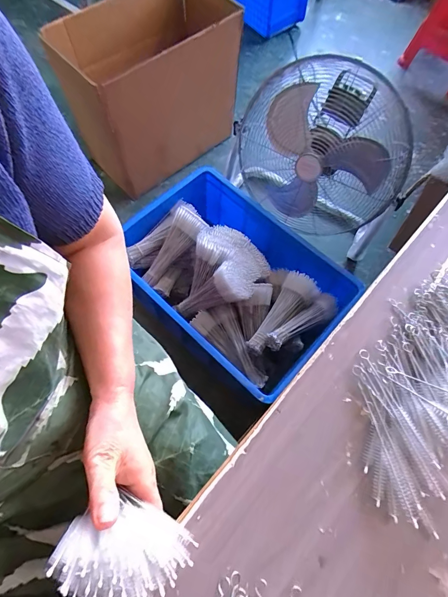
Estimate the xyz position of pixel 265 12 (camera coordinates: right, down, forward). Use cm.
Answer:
(23.5, -160.4, 183.5)

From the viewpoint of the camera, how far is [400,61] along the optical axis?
137.1 cm

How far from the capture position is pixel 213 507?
11.23 inches

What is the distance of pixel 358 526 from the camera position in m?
0.28

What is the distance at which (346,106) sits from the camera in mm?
888

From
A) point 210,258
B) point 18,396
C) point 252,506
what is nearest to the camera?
point 18,396

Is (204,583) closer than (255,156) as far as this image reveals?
Yes

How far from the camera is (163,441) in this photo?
37.2 centimetres

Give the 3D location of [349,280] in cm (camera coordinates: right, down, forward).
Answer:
(32.9, -4.8, 85.9)

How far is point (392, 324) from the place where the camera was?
349 millimetres

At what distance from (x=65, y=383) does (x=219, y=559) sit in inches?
8.31

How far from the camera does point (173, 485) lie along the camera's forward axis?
358 mm

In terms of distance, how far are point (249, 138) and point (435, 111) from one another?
741 millimetres

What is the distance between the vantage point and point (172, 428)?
0.38 metres

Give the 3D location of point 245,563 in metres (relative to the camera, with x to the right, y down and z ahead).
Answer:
(0.018, 0.216, 0.268)

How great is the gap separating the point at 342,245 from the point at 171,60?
103.3 cm

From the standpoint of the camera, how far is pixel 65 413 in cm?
32.3

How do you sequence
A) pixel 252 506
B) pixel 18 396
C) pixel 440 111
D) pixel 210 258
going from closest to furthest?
pixel 18 396
pixel 252 506
pixel 210 258
pixel 440 111

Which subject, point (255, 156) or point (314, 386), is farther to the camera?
point (255, 156)

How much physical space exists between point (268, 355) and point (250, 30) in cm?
193.6

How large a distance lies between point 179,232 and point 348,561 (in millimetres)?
808

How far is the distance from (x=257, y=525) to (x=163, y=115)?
158.3 cm

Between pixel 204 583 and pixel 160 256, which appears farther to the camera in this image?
pixel 160 256
